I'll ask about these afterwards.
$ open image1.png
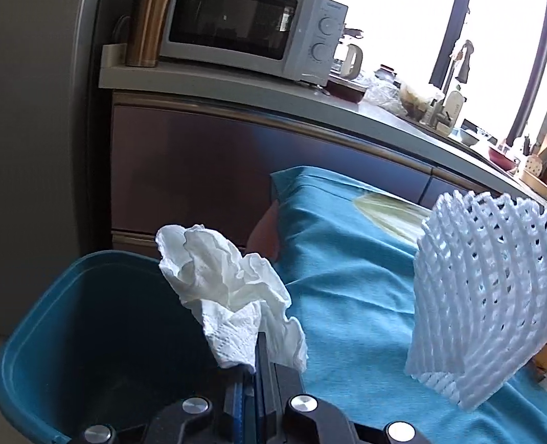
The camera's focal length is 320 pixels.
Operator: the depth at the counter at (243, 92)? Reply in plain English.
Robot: Approximately 544 millimeters.
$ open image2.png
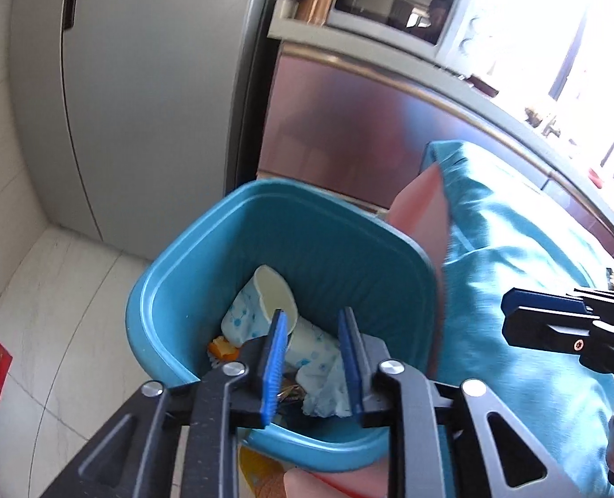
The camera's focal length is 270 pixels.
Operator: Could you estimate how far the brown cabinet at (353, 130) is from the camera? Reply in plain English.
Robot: Estimated at 529 millimeters.
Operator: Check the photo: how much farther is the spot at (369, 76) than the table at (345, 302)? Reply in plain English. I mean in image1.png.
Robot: Around 789 millimeters, I think.
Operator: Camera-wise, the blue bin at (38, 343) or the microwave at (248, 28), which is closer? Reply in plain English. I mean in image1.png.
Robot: I'd say the blue bin.
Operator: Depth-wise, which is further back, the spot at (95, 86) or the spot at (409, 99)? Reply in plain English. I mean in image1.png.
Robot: The spot at (409, 99) sits farther back.
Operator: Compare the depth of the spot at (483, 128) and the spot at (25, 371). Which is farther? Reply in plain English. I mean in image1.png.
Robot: Looks like the spot at (483, 128).
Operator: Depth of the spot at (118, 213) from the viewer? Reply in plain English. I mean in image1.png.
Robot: That's 639 millimeters.
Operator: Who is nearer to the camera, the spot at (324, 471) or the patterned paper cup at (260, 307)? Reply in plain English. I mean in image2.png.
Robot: The spot at (324, 471) is closer to the camera.
